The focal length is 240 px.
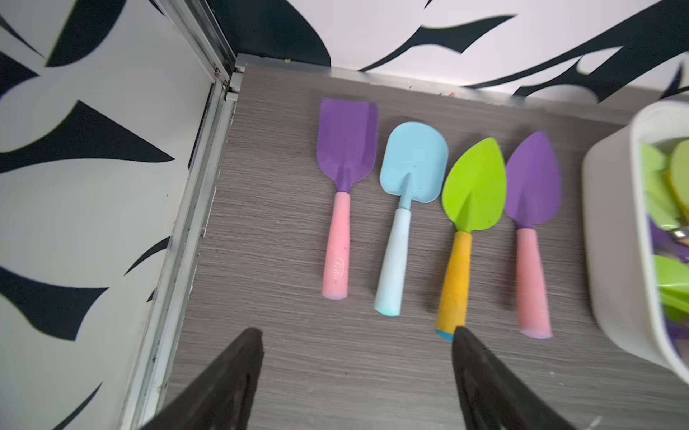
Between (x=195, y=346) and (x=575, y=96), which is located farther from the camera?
(x=575, y=96)

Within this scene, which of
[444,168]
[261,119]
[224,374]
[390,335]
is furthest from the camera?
[261,119]

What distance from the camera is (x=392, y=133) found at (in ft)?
0.918

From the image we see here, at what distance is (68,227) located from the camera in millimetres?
203

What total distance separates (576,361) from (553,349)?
0.026 m

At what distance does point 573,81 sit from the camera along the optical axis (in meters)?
0.317

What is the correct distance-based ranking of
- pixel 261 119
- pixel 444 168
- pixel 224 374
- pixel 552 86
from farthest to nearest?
1. pixel 552 86
2. pixel 261 119
3. pixel 444 168
4. pixel 224 374

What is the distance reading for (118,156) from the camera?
0.234 metres

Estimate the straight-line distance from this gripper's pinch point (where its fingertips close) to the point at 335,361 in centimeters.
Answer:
17.6

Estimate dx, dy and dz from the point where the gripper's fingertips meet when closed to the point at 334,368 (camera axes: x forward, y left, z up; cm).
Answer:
(14.5, 1.7, -10.1)

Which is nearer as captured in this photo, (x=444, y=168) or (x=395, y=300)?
(x=395, y=300)

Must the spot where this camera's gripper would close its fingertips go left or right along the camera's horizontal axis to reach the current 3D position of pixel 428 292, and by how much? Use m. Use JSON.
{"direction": "right", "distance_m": 0.084}

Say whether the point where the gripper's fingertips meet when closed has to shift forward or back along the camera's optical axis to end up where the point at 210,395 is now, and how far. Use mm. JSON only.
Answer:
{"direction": "back", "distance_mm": 31}

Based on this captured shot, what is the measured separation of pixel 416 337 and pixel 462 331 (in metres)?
0.185

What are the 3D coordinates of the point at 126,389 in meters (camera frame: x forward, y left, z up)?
(0.279, 0.261, -0.199)

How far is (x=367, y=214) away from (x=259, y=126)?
0.166 m

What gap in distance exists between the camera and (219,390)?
0.225 ft

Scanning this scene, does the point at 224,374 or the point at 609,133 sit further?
the point at 609,133

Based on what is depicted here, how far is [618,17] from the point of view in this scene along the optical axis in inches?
9.62

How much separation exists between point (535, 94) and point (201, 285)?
48.9cm

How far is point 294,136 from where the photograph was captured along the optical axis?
0.293 metres

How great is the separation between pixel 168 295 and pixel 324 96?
0.306 m

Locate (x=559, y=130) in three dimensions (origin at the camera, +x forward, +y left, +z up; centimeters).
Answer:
(31.1, -26.9, 9.3)

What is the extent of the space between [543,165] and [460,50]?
0.540 ft

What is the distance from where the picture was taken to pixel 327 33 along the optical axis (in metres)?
0.292

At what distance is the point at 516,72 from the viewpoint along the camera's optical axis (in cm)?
31.6

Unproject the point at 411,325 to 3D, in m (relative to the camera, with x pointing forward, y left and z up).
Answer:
(0.253, -0.063, -0.117)
